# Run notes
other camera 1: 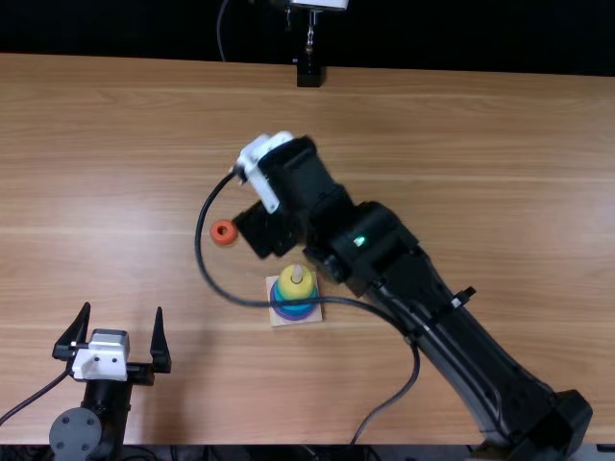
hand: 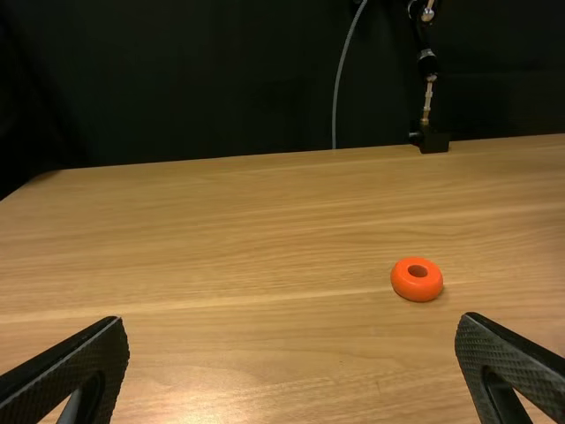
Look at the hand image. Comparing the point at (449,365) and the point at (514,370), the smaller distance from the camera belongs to the point at (514,370).
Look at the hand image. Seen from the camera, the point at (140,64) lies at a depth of 0.614 m.
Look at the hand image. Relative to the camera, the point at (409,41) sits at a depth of 0.619 m.
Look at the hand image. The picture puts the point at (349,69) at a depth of 0.638 m.
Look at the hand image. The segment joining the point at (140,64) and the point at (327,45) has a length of 0.338 m.
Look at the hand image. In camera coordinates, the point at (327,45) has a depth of 0.620 m.
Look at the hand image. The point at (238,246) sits 0.380 m from the camera.
